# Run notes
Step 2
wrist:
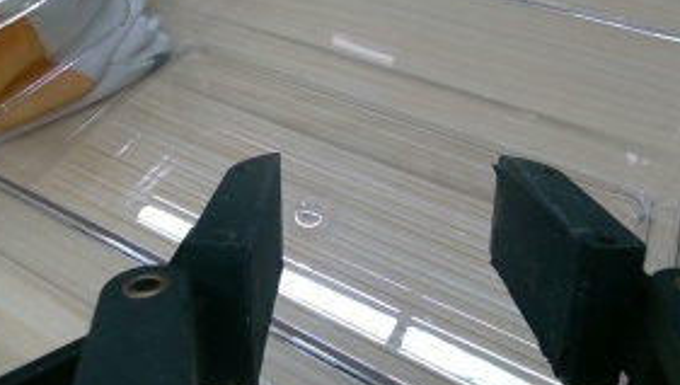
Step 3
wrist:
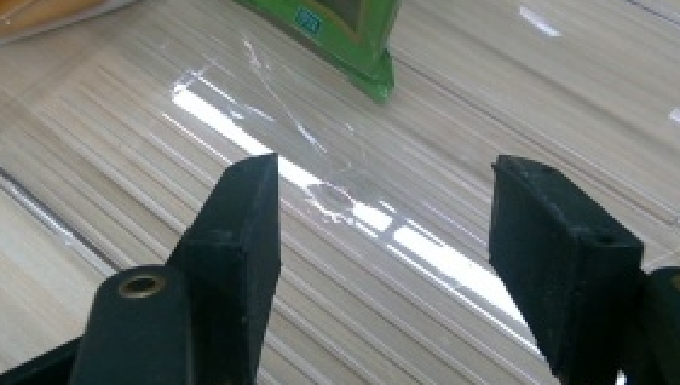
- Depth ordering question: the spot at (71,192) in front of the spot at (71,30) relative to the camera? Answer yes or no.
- Yes.
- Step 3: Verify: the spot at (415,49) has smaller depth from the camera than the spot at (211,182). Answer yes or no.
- No.
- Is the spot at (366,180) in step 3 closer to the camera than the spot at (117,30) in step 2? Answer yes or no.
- Yes.
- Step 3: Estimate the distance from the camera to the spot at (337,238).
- Roughly 7.8 inches.
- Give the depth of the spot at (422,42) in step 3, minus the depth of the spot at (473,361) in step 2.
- 2.3 inches.
